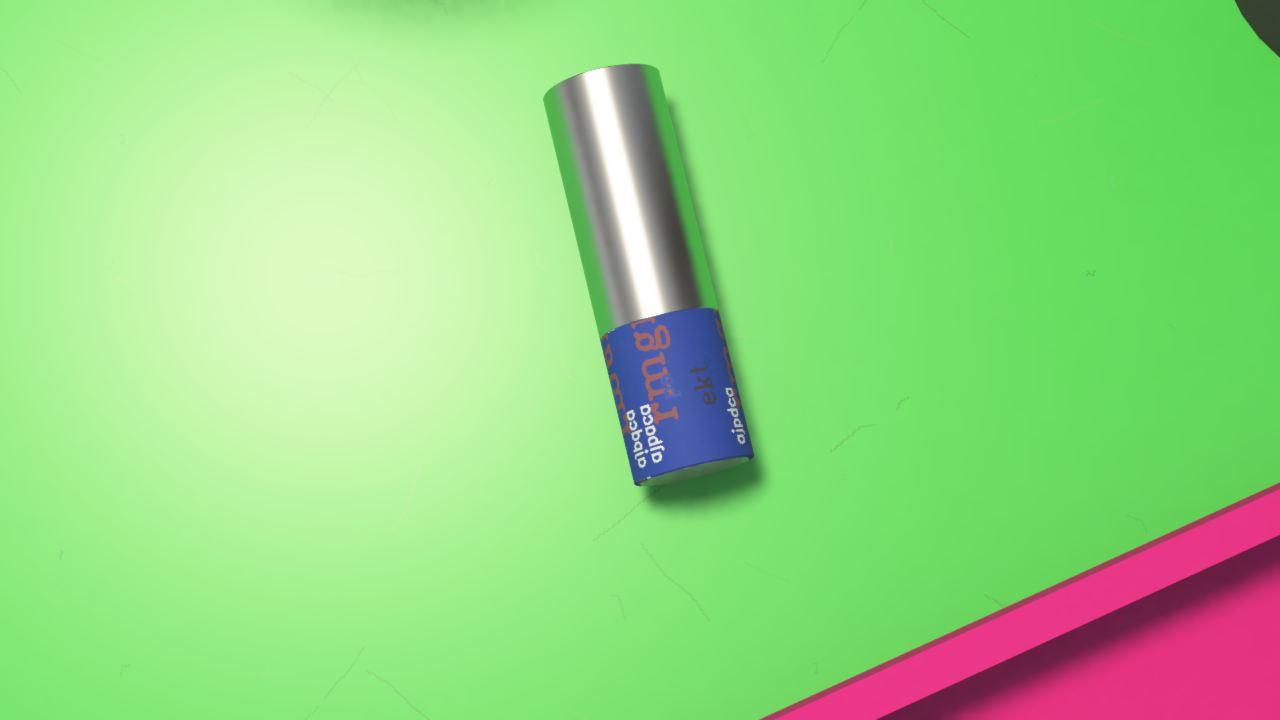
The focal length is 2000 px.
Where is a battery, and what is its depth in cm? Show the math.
Location: (647, 275)
Opposite edges: (598, 69), (695, 476)
Size in pixels = sqrt((695 - 598)^2 + (476 - 69)^2) = 418 px
Physical size ≈ 7.1 cm
Depth = focal length * physical size / size in pixels = 2000 * 7.1 / 418 = 34.0 cm
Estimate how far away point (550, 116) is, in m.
0.346
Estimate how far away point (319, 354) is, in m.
0.354
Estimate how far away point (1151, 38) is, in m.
0.363
